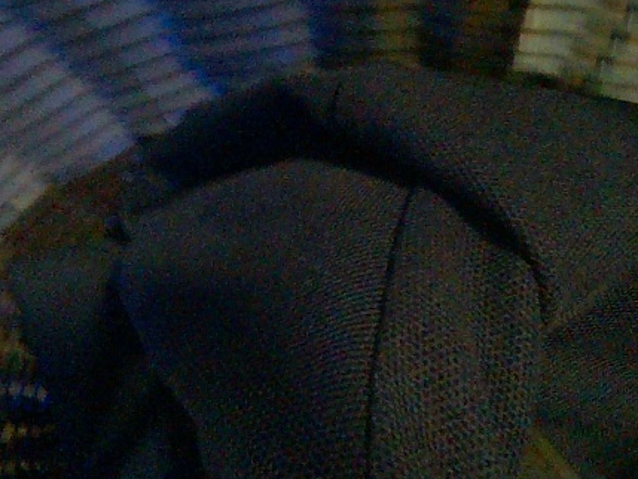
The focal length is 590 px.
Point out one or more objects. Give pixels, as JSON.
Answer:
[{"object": "woven wicker basket", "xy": [51, 31]}]

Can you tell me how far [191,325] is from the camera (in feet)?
0.287

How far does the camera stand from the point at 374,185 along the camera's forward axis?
0.295 feet

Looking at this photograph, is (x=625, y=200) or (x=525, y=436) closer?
(x=525, y=436)

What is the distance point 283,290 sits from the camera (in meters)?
0.079

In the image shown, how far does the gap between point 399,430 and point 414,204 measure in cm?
3.3

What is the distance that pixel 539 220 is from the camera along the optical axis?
0.079 meters

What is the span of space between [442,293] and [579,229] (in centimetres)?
2.5

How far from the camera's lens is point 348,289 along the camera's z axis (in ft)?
0.241

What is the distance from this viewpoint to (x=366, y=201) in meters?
0.086

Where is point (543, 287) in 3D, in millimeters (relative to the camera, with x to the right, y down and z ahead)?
(29, 6, 75)

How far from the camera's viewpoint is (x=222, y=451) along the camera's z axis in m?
0.071

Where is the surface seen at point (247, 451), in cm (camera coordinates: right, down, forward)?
(-0.8, 2.4, 6.8)

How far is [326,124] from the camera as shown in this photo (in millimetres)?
112

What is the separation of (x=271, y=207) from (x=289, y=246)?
0.49 inches

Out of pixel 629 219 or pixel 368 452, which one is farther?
pixel 629 219

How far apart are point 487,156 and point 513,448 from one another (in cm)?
4.0
